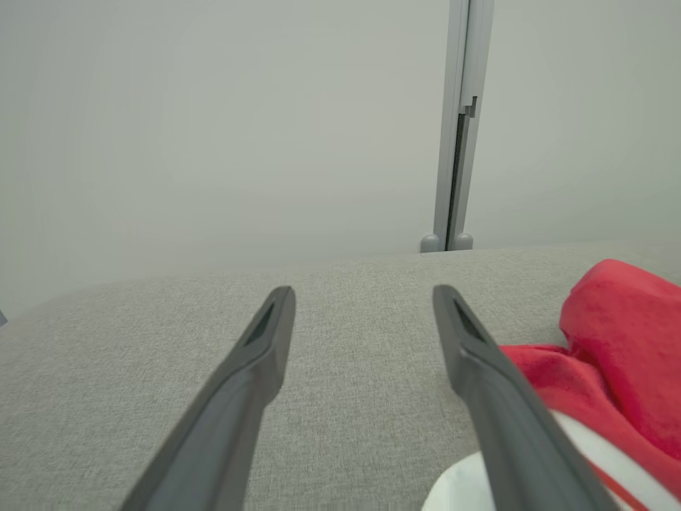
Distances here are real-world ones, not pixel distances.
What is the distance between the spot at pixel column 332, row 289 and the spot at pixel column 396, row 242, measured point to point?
Roughly 0.422 m in a straight line.

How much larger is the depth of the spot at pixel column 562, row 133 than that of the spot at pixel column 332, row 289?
0.289 m farther.

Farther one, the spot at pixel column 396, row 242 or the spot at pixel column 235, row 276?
The spot at pixel column 396, row 242 lies farther out.

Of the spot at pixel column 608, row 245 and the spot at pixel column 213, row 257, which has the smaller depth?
The nearer one is the spot at pixel column 608, row 245.

